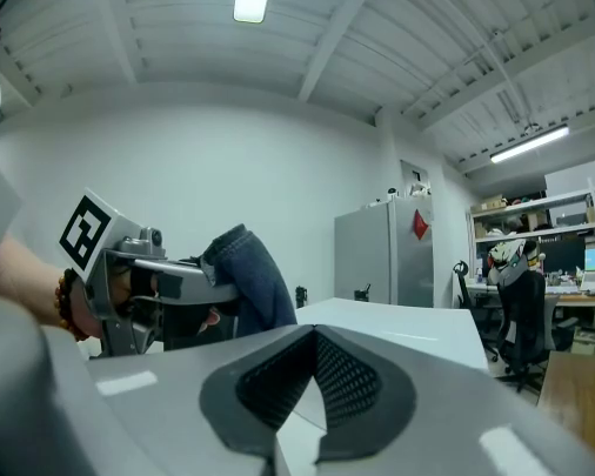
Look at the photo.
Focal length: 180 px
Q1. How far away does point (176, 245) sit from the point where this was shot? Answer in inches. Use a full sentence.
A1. From the viewpoint of this photo, point (176, 245) is 44.3 inches away.

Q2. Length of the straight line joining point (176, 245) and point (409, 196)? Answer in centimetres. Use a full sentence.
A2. The distance separating point (176, 245) and point (409, 196) is roughly 199.3 centimetres.

